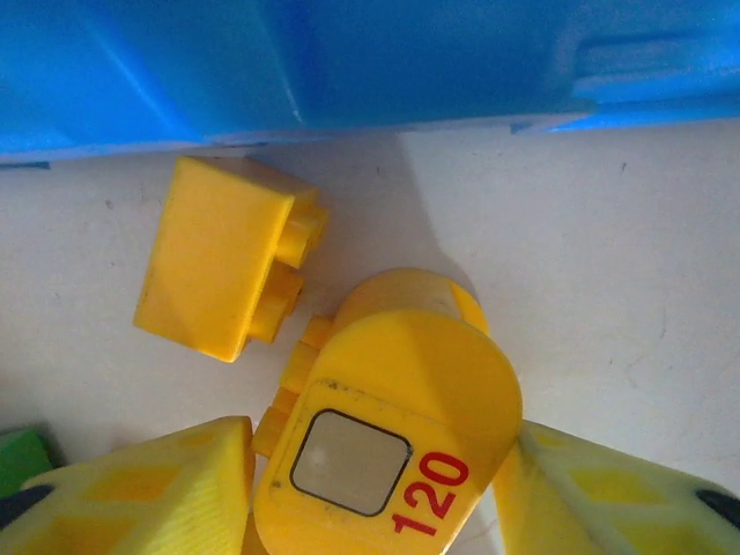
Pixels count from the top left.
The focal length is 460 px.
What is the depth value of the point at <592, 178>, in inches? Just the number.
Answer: 3.9
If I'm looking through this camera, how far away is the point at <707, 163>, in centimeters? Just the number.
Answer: 9.6
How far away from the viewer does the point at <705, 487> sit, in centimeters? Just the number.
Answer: 6.5
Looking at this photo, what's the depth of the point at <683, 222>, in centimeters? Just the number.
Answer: 9.9
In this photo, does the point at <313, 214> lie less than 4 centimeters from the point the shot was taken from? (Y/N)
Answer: N
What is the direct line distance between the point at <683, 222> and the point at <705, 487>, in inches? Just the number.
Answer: 2.3
